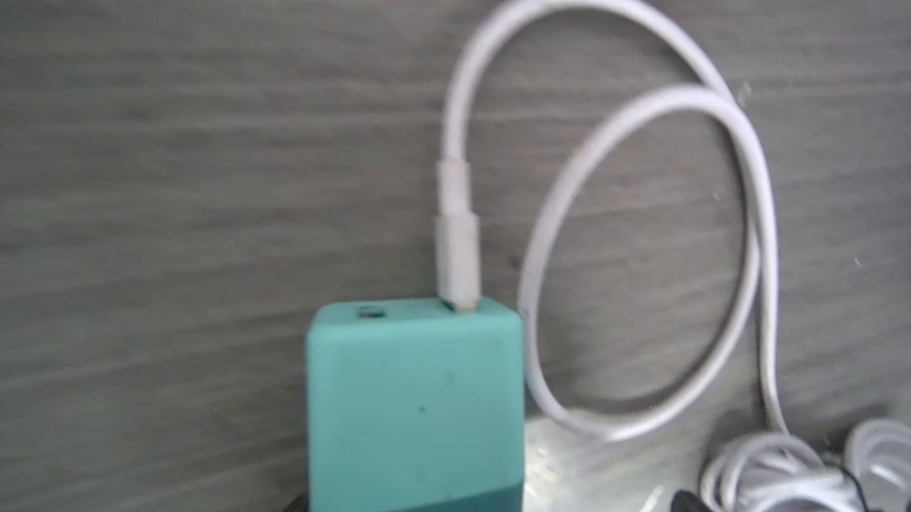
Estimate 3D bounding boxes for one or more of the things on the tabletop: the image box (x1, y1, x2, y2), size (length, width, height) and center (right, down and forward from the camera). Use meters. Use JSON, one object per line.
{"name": "white plastic object", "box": [435, 158, 481, 312], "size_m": [0.028, 0.008, 0.018], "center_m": [0.000, -0.004, 0.087]}

